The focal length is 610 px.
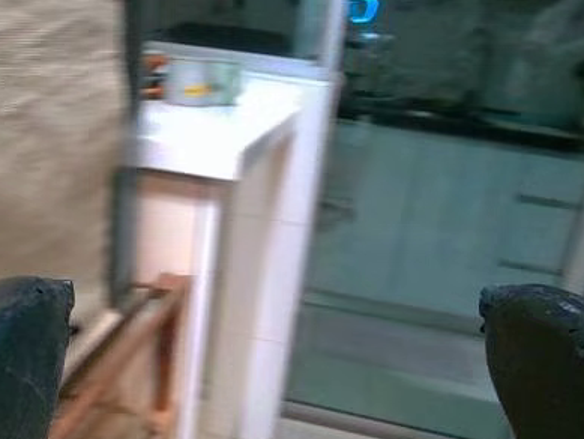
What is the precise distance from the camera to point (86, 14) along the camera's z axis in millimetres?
389

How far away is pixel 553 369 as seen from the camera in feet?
0.273

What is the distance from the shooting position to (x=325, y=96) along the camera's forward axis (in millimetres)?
1110

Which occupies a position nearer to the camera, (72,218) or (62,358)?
(62,358)

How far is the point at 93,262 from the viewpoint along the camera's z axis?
18.24 inches

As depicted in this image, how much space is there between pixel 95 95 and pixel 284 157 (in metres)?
0.710

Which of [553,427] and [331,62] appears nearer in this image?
[553,427]

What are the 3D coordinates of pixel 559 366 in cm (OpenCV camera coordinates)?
(3.5, 1.9, 8.2)

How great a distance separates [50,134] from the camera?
36.0 cm

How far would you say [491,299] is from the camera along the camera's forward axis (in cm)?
10.0

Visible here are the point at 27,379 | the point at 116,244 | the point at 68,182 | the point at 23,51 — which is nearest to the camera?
the point at 27,379

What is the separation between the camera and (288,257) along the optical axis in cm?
116.9

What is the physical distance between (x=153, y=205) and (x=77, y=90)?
1.011 ft

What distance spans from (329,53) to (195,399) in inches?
26.36

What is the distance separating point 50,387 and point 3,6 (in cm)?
27.2

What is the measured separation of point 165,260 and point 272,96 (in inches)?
19.07

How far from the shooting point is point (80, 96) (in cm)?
39.5

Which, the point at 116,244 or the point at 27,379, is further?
the point at 116,244

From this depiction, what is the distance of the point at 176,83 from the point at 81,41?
578mm

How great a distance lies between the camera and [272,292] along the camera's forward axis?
118.7 centimetres

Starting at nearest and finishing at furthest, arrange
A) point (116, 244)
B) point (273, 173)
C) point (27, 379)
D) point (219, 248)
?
1. point (27, 379)
2. point (116, 244)
3. point (219, 248)
4. point (273, 173)

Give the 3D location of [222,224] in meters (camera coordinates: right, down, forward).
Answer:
(-0.086, 0.007, 0.735)

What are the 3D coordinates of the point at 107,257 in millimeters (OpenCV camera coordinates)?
(-155, 32, 492)
